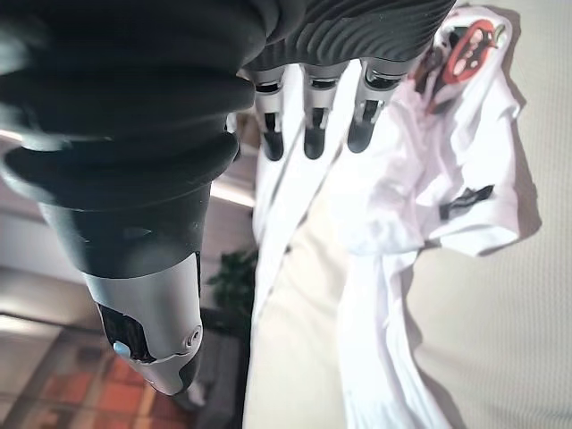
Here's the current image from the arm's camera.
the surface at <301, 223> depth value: 596 mm
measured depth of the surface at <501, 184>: 206 mm
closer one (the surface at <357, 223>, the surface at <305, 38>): the surface at <305, 38>
